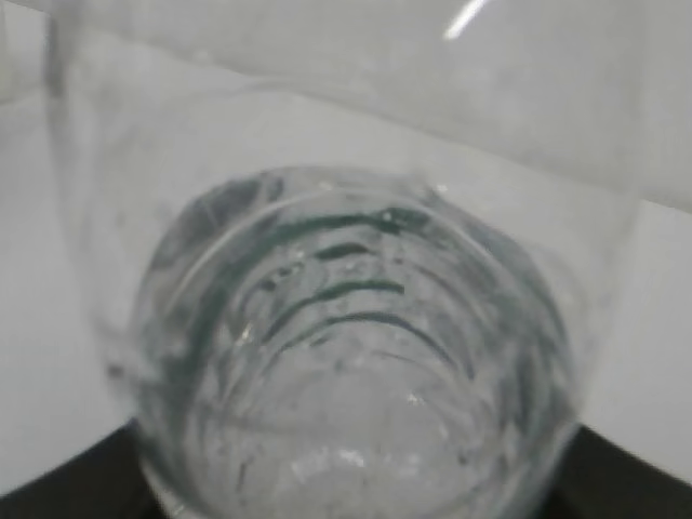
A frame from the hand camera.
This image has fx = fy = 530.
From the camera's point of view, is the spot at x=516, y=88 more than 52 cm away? No
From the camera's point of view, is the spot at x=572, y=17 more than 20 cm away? Yes
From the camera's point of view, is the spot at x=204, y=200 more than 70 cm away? No
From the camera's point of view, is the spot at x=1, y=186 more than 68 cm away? No
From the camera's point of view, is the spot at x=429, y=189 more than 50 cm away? No
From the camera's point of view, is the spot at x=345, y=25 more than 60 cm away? No
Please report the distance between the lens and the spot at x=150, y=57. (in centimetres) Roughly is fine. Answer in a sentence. The spot at x=150, y=57 sits 50 cm from the camera.
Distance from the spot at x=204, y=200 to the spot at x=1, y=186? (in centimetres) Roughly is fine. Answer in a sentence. The estimated distance from the spot at x=204, y=200 to the spot at x=1, y=186 is 11 cm.
